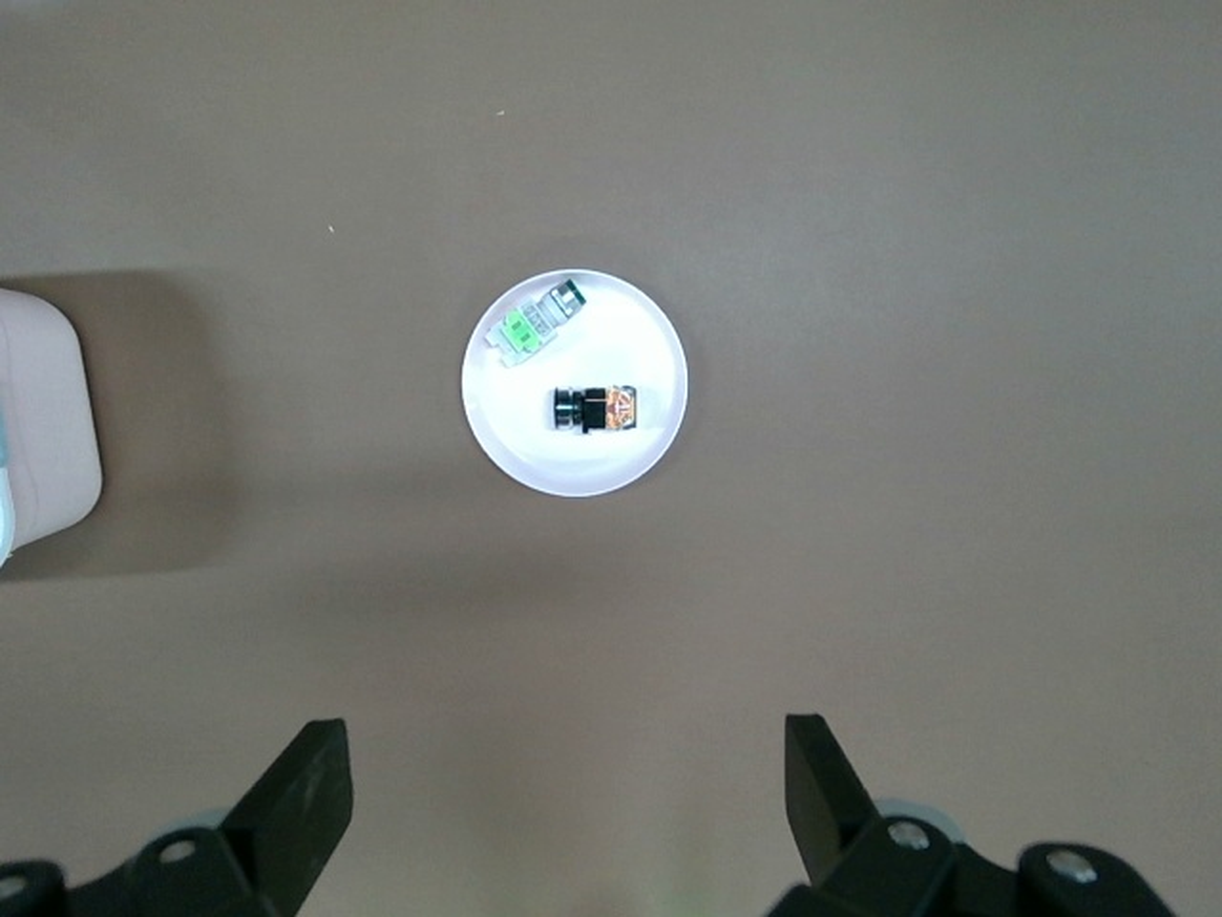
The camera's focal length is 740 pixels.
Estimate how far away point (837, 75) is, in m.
0.583
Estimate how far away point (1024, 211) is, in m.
0.596
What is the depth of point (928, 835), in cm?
10.2
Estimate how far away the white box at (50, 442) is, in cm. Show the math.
True size ~ 18.2 cm
Opposite edges: (50, 306), (50, 533)
Apparent size = 533 - 306 = 227 px
Distance from the camera = focal length * true size / apparent size = 740 * 18.2 / 227 = 59.3 cm
